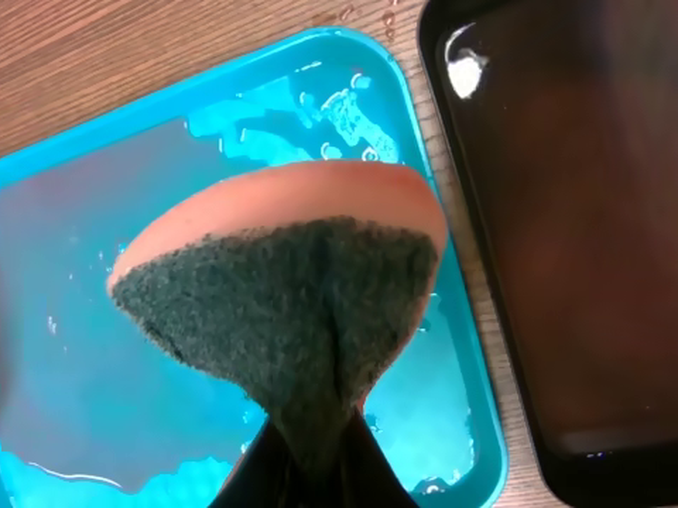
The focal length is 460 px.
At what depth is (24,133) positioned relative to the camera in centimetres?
31.6

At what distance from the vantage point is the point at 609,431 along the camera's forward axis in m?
0.265

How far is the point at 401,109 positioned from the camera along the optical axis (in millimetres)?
257

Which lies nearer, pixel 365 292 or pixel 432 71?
pixel 365 292

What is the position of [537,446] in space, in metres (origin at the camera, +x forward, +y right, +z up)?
(0.268, 0.113, -0.110)

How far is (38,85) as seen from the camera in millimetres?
309

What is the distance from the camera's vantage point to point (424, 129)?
259 mm

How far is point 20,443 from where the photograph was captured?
0.357m

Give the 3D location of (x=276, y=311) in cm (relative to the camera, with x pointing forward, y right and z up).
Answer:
(7.2, -1.0, -0.9)

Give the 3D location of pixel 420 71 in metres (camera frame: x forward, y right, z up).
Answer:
(0.256, 0.045, 0.102)

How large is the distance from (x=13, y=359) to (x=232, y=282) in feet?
1.223

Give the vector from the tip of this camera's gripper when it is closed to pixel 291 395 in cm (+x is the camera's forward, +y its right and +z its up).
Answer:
(-2.2, -0.2, 1.2)

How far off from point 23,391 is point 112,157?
205 mm

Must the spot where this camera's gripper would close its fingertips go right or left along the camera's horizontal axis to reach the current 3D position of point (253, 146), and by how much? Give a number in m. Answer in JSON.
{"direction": "left", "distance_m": 0.048}

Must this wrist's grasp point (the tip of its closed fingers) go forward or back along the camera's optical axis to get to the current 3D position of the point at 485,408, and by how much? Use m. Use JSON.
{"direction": "forward", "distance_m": 0.177}

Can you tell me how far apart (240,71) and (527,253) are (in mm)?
197

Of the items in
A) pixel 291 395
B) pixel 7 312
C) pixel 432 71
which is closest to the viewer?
pixel 291 395

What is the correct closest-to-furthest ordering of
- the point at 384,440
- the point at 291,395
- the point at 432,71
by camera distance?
the point at 291,395
the point at 432,71
the point at 384,440

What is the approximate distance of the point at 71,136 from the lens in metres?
0.300

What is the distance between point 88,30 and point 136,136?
0.259ft

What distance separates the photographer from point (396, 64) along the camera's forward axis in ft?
0.820

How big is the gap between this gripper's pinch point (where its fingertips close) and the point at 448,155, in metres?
0.198

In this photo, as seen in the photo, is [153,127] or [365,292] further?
[153,127]

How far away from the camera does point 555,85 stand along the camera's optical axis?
24.5 cm

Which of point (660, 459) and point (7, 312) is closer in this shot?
point (660, 459)

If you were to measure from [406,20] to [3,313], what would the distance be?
35.8 cm

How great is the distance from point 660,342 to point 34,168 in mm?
410
